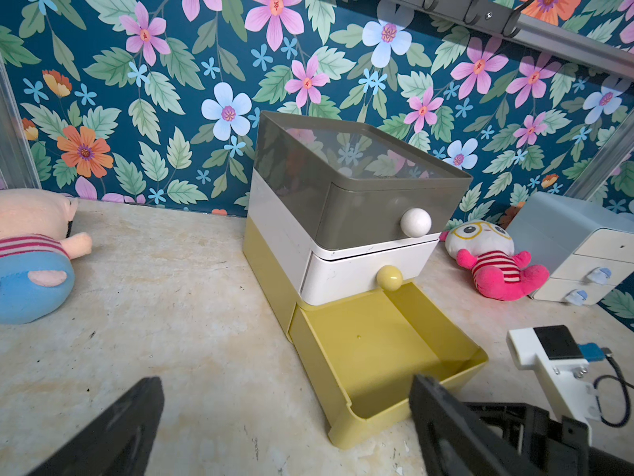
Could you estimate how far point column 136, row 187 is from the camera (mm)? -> 490 mm, roughly.
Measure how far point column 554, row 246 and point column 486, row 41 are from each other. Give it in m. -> Roughly 0.376 m.
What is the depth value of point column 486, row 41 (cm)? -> It's 51.3 cm away.
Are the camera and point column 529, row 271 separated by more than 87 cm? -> no
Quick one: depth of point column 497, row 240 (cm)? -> The camera is 57.7 cm from point column 497, row 240.
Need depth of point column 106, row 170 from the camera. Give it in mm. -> 464 mm or so.
